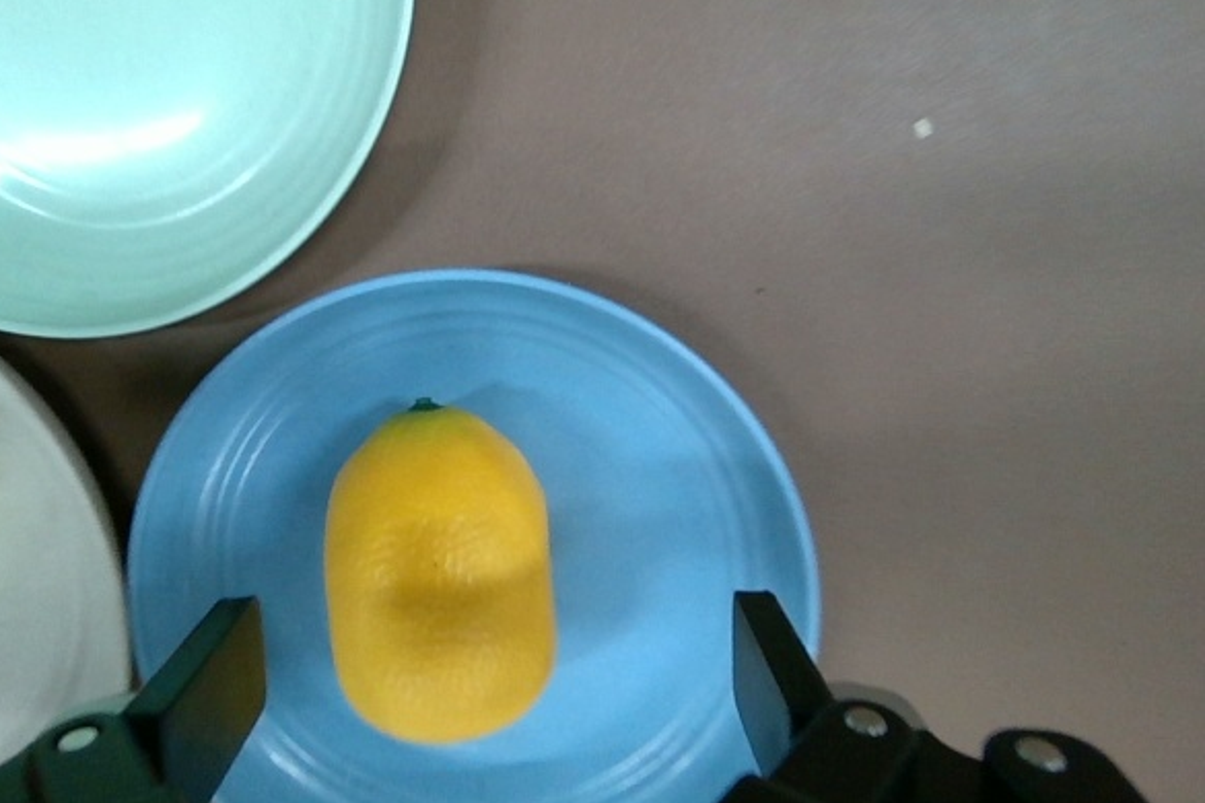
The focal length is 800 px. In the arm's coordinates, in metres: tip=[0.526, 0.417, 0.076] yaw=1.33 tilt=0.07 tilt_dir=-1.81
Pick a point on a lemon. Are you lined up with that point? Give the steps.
Lemon: pixel (437, 540)
Spot straight below the gripper: (512, 556)
Gap right in the image ≈ -0.017 m
Gap up in the image ≈ 0.006 m
Image right, in the arm's axes = (cos(yaw), sin(yaw)) = (cos(1.33), sin(1.33)) = (0.238, 0.971)
Image up, in the arm's axes = (-sin(yaw), cos(yaw)) = (-0.971, 0.238)
Move = gap right × image right + gap up × image up = -0.017 × (0.238, 0.971) + 0.006 × (-0.971, 0.238) = (-0.010, -0.015) m
Target = tip + move = (0.526, 0.417) + (-0.010, -0.015) = (0.516, 0.402) m
Length of the move = √((-0.010)² + (-0.015)²) = 0.018 m
Lined up (within 0.02 m)? 0.018 < 0.02, so yes
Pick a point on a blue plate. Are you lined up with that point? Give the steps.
Blue plate: pixel (676, 511)
Spot straight below the gripper: (512, 556)
Gap right in the image ≈ 0.042 m
Gap up in the image ≈ -0.004 m
Image right, in the arm's axes = (cos(yaw), sin(yaw)) = (cos(1.33), sin(1.33)) = (0.238, 0.971)
Image up, in the arm's axes = (-sin(yaw), cos(yaw)) = (-0.971, 0.238)
Move = gap right × image right + gap up × image up = 0.042 × (0.238, 0.971) + (-0.004) × (-0.971, 0.238) = (0.014, 0.040) m
Target = tip + move = (0.526, 0.417) + (0.014, 0.040) = (0.540, 0.457) m
Length of the move = √(0.014² + 0.040²) = 0.042 m
Lined up (within 0.02 m)? 0.042 ≥ 0.02, so no
